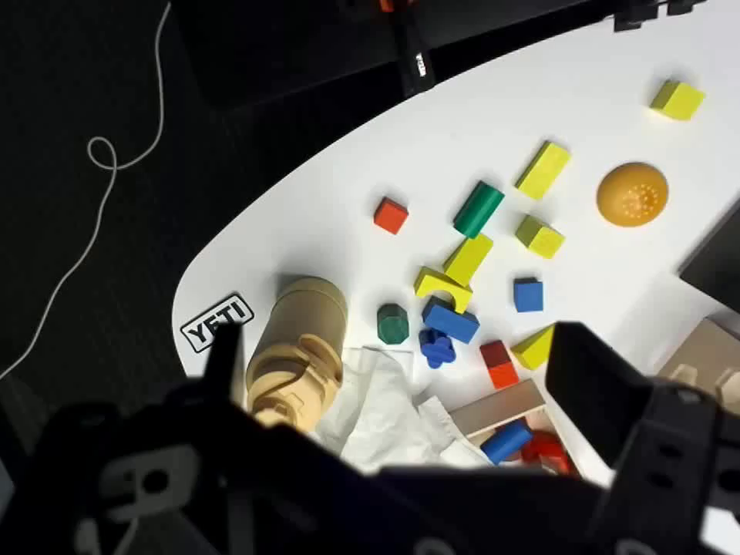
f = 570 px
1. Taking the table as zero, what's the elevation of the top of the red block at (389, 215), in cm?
Roughly 2.5 cm
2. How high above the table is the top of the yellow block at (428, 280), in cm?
Roughly 3.4 cm
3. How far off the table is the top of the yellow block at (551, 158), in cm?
Roughly 1.8 cm
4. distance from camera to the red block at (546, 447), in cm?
Roughly 65.8 cm
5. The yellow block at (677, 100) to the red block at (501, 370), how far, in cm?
Roughly 33.2 cm
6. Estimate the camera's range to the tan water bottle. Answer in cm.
Roughly 48.8 cm
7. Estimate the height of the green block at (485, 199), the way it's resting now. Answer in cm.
Roughly 2.9 cm
